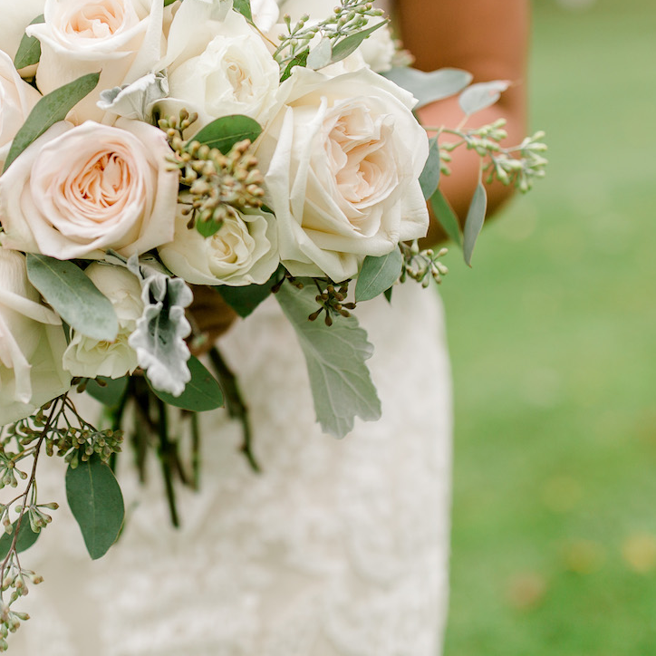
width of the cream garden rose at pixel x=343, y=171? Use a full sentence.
A grasp on the cream garden rose at pixel x=343, y=171 requires a jaw opening of about 9.7 cm.
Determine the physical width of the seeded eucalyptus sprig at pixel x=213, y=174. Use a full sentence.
A gripper closing on the seeded eucalyptus sprig at pixel x=213, y=174 needs an opening of about 4.1 cm.
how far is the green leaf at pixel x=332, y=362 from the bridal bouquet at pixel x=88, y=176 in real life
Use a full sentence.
In the real scene, the bridal bouquet at pixel x=88, y=176 and the green leaf at pixel x=332, y=362 are separated by 17.3 cm, point to point.
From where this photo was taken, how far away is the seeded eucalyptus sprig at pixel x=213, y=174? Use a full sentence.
Relative to the camera, the seeded eucalyptus sprig at pixel x=213, y=174 sits at a depth of 73.3 cm.
